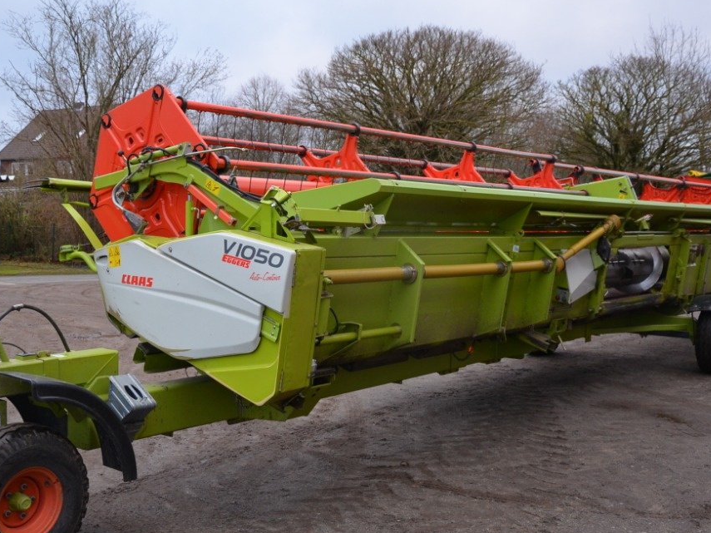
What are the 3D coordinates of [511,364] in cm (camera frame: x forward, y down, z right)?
(832, 103, 165)

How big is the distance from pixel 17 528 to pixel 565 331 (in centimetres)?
418

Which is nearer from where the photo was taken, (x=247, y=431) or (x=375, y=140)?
(x=247, y=431)

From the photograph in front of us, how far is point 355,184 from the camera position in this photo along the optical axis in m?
3.99

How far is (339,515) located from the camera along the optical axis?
414cm

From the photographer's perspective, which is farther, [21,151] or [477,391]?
[21,151]

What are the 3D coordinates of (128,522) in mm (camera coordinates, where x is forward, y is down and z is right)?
(3994, 1287, -1140)

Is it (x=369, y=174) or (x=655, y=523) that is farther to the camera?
(x=369, y=174)

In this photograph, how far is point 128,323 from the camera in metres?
4.21

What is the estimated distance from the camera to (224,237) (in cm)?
365

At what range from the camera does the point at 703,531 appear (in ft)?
13.0

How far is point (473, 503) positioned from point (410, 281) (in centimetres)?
127

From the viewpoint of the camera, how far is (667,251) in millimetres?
7186

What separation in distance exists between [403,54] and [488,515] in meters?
18.9

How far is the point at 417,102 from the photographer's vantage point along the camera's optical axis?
21560 mm

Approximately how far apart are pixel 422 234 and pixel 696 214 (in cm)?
388

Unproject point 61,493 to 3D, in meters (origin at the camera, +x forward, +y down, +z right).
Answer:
(3.41, 0.97, -1.26)

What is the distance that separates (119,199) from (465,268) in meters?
2.04

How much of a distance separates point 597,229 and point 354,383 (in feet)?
7.27

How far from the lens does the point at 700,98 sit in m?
22.5

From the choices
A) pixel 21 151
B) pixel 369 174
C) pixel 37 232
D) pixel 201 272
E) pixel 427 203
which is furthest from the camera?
pixel 21 151

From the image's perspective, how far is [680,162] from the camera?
898 inches

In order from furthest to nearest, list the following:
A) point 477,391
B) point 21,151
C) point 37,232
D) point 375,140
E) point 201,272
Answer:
1. point 21,151
2. point 37,232
3. point 375,140
4. point 477,391
5. point 201,272
